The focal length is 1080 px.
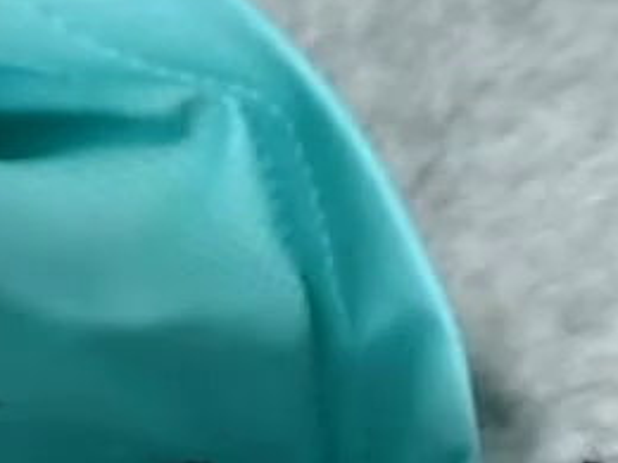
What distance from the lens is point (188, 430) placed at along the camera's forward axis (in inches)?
5.12

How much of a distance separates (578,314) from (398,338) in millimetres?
29

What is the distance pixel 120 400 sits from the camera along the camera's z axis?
12.9cm

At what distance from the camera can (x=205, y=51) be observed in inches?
4.81

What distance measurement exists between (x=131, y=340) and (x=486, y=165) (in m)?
0.050

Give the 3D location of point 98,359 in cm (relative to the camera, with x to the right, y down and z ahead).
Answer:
(-2.5, 1.5, 12.8)

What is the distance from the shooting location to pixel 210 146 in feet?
0.406

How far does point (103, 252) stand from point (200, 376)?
0.019 metres

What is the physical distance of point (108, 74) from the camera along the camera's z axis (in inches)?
4.83

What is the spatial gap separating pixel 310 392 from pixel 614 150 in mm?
49

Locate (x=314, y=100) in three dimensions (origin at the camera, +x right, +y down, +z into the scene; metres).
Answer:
(0.001, -0.015, 0.123)

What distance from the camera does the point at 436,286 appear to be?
4.94 inches

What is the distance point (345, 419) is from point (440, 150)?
0.118 ft

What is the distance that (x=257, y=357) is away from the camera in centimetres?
12.8

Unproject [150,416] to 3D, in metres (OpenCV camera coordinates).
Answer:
(-0.019, 0.022, 0.129)

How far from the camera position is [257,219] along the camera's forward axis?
125 millimetres

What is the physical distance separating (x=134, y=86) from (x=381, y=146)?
0.107 ft

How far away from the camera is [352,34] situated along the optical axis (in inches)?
5.32
